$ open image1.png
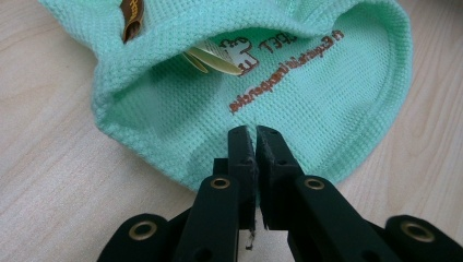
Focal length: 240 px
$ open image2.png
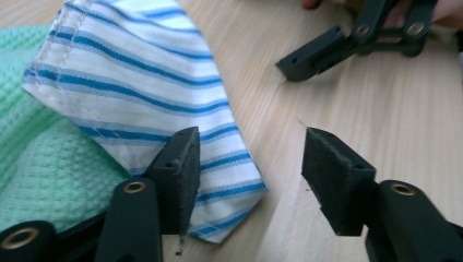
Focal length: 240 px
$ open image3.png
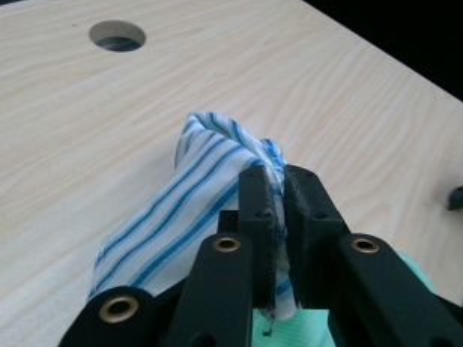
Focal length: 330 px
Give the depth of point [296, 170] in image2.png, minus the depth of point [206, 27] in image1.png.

0.046 meters.

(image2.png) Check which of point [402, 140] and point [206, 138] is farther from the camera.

Point [402, 140].

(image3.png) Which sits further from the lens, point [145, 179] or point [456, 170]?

Point [456, 170].

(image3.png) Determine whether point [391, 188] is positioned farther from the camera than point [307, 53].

No.

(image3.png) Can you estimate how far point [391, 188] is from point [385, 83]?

Approximately 0.149 meters.

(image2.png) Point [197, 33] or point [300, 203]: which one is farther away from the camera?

Point [197, 33].

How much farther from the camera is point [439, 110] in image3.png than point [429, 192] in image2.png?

0.210 meters.

